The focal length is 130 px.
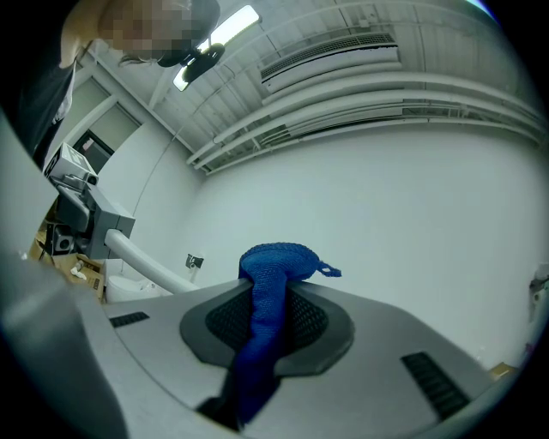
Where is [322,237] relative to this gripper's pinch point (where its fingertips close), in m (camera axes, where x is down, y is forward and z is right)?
(0.085, 0.649, 0.321)

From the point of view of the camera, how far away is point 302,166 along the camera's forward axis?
3.831ft

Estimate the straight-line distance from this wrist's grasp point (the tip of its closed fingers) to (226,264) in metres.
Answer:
1.066

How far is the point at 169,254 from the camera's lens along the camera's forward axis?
175.3 centimetres

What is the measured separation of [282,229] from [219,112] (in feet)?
6.146

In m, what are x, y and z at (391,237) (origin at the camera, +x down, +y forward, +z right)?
(0.125, 0.540, 0.641)

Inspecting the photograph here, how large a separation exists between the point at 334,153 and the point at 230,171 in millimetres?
1545

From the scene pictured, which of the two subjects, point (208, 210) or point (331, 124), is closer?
point (331, 124)

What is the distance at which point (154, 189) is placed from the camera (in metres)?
1.651

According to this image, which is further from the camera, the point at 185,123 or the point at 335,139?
the point at 185,123

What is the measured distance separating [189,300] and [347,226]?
81.6 centimetres

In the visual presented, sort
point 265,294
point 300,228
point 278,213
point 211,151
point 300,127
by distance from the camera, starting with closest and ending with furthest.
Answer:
point 265,294 → point 300,228 → point 278,213 → point 300,127 → point 211,151

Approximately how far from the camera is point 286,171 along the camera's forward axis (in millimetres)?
1254

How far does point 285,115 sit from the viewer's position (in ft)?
3.687

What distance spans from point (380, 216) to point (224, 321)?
2.850 ft

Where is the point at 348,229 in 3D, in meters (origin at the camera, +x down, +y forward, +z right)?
(0.087, 0.694, 0.454)

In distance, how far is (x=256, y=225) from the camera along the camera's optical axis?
1077 mm

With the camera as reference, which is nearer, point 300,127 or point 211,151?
point 300,127

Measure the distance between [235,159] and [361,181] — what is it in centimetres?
188.6

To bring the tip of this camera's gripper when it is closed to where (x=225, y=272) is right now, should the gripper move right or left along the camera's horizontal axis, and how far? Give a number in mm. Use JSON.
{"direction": "left", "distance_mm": 381}

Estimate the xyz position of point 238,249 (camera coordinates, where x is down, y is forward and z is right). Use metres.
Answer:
(0.289, 1.046, -0.275)

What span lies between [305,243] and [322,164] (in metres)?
0.724

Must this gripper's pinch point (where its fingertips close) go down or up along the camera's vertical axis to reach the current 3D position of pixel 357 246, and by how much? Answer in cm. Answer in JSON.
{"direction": "down", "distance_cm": 12.2}

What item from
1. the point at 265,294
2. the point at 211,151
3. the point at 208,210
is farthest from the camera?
the point at 211,151

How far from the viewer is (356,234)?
657mm

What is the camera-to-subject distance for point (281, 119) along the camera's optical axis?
1149 millimetres

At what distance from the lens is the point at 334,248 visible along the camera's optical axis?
2.242 ft
